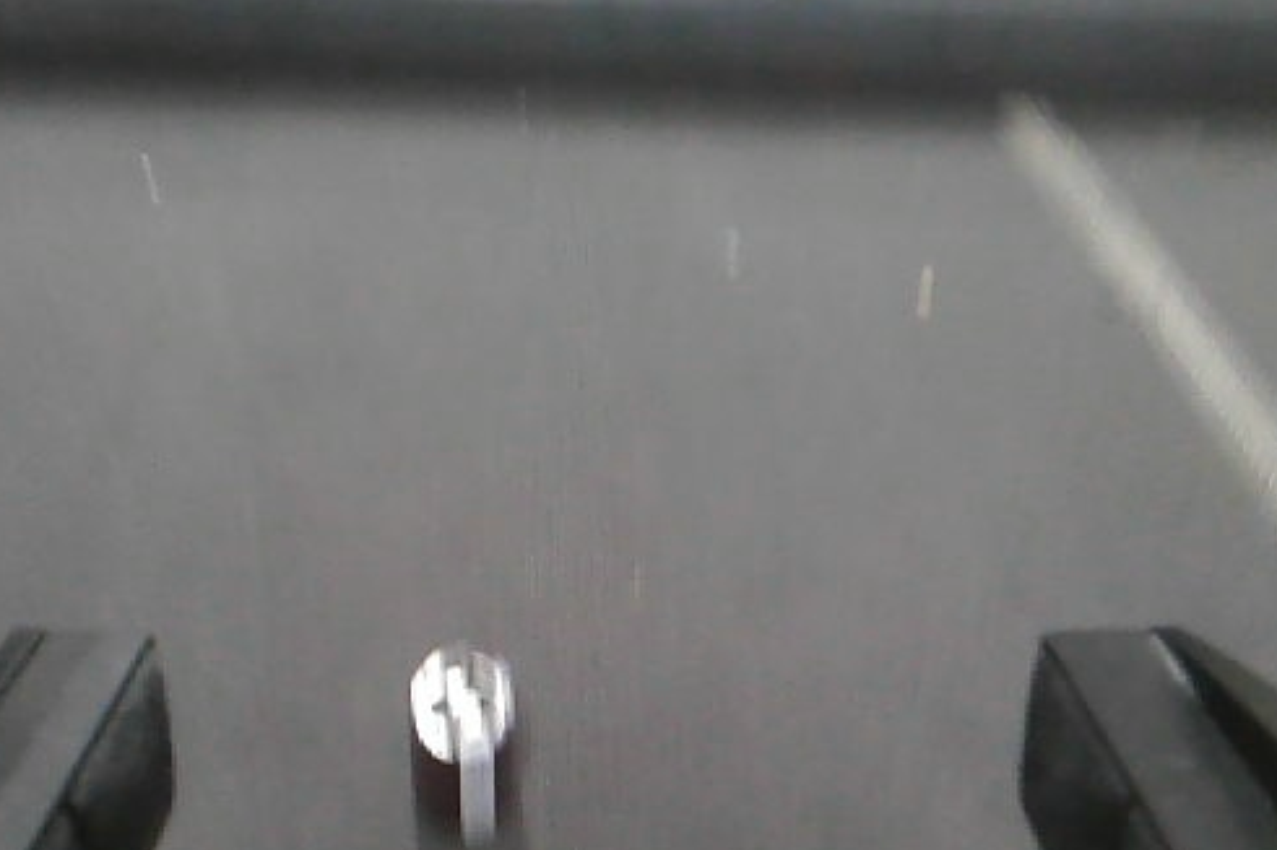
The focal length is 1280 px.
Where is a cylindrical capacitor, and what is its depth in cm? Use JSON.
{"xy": [464, 684], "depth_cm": 36.0}
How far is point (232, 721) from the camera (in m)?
0.397
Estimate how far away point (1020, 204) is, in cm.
69.5
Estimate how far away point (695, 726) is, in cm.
40.3
